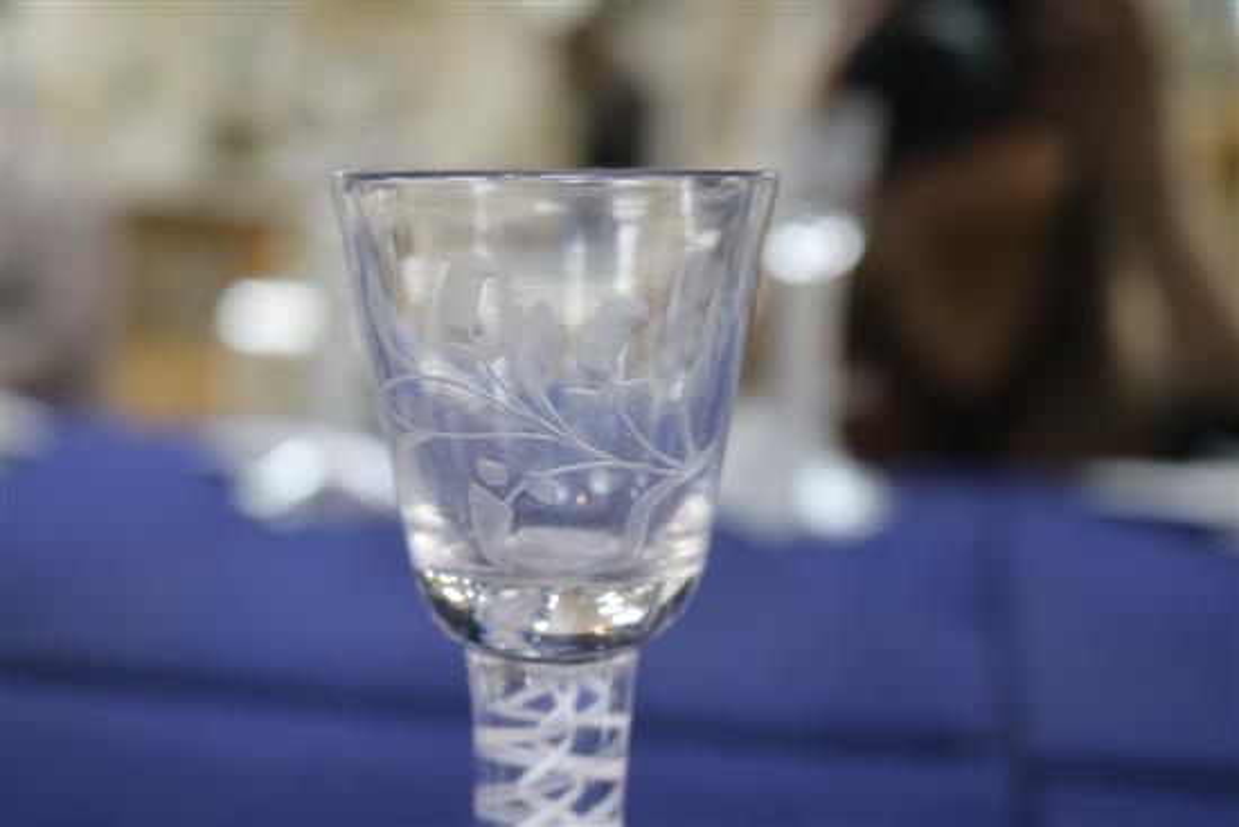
Q: What's the z-distance of the glass rim located at 548,176 from the camera?
A: About 32.4 cm
Q: Tell me how long the glass rim located at 548,176 is, end to end.
A: About 5.8 cm
